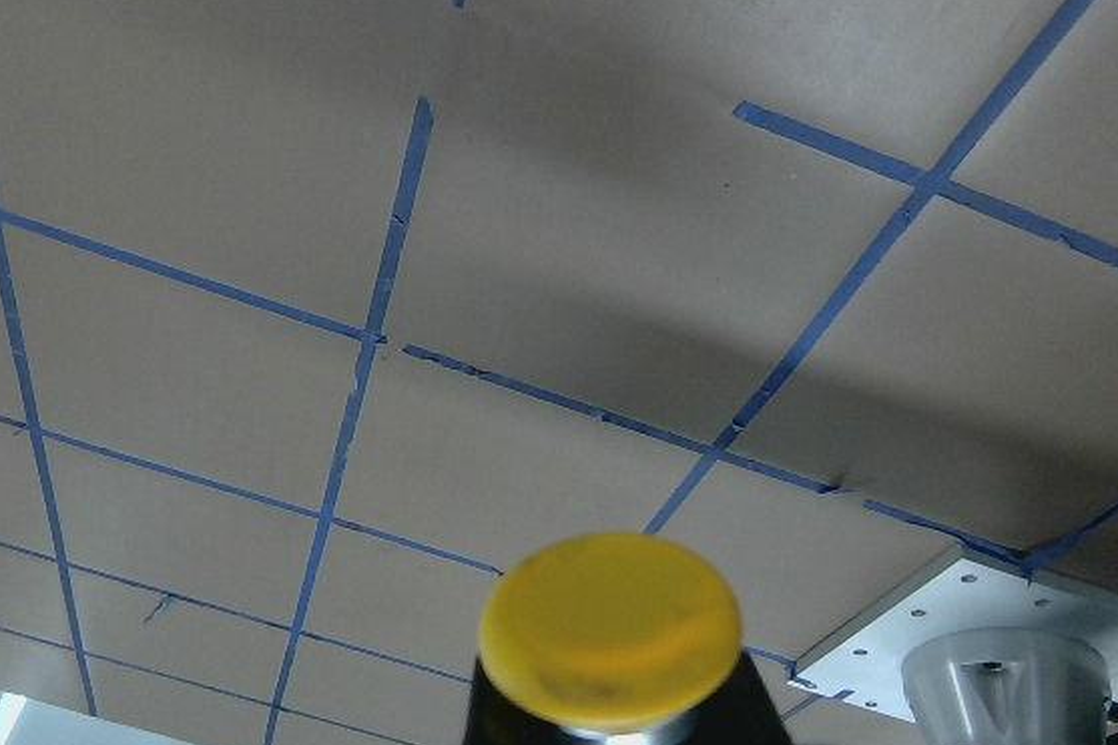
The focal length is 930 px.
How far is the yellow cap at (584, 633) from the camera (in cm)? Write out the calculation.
Actual size ≈ 4.2 cm
Edge pixels: (480, 633), (739, 633)
Size in pixels = 739 - 480 = 259 px
Depth = focal length * actual size / size in pixels = 930 * 4.2 / 259 = 15.1 cm
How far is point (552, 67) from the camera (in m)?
0.431
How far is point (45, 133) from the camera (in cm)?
51.0
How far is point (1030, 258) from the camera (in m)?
0.468
